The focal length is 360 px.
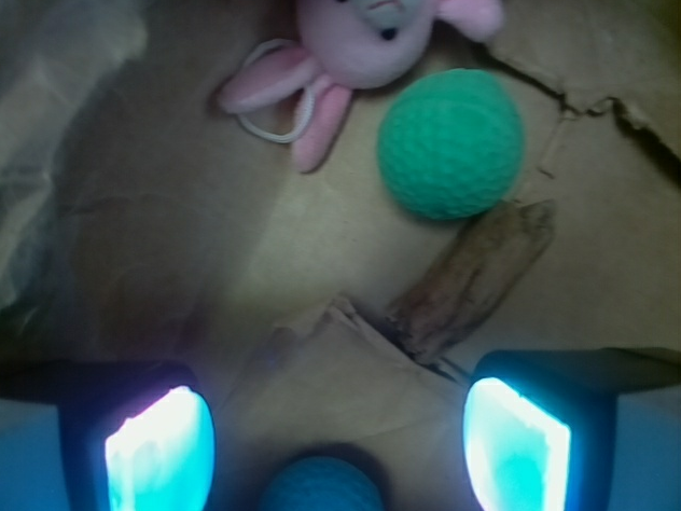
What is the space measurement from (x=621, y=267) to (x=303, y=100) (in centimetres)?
12.0

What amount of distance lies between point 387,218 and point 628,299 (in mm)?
90

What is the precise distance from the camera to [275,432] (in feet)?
0.39

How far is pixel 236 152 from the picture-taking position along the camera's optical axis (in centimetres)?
10.9

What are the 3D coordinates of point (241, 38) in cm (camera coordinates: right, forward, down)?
(-2.8, 9.7, -6.1)

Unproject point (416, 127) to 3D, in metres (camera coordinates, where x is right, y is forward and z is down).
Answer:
(0.019, 0.088, -0.031)

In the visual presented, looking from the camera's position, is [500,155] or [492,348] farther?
[492,348]

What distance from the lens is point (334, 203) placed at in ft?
0.39

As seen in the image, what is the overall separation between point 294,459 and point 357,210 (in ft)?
0.29

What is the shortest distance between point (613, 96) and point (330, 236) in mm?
108

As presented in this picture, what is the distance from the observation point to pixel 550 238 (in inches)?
4.15

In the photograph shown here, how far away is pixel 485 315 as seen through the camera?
0.11 m

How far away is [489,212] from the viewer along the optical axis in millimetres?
113

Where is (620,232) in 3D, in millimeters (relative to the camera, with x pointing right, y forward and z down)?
(97, 120, -8)

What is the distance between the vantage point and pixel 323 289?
0.12m

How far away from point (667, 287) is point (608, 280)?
0.96 inches

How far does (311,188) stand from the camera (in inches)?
4.63

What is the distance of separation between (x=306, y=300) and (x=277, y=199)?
3.5 cm

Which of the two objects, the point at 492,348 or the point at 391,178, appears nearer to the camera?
the point at 391,178

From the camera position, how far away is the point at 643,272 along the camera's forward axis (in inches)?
4.74

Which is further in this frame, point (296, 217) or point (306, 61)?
point (296, 217)
